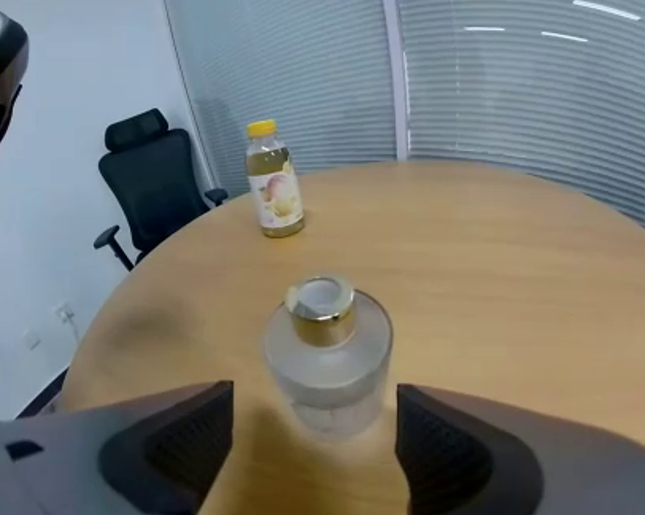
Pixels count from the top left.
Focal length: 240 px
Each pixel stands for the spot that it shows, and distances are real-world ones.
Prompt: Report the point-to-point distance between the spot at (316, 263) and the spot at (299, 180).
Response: 41.6 centimeters

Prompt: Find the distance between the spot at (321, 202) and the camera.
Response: 48.6 centimeters

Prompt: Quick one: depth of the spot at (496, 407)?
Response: 5.7 centimeters

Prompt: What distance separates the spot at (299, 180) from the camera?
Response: 65.5 centimeters

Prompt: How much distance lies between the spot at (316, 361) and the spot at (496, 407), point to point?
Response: 7.1 centimeters

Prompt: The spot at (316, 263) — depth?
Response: 30.9 centimeters

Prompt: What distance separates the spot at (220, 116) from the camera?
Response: 104.9 centimeters

